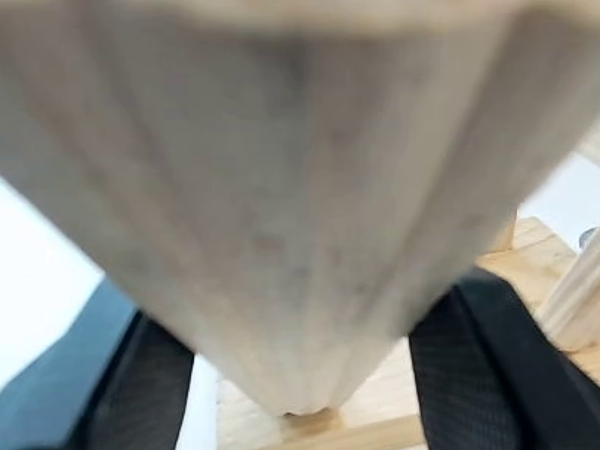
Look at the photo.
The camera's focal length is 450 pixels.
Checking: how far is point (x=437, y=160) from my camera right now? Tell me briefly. The range from the camera to point (x=437, y=160) is 5.0 centimeters.
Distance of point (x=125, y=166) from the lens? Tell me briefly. Seen from the camera, point (x=125, y=166) lies at a depth of 4.8 centimeters.
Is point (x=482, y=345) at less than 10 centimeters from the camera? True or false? true
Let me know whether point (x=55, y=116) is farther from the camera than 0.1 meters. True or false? false
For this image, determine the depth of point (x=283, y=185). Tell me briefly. The camera is separated from point (x=283, y=185) by 4.9 centimeters.
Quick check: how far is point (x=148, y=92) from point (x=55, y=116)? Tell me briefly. A straight line from point (x=148, y=92) to point (x=55, y=116) would be 1.0 centimeters long.
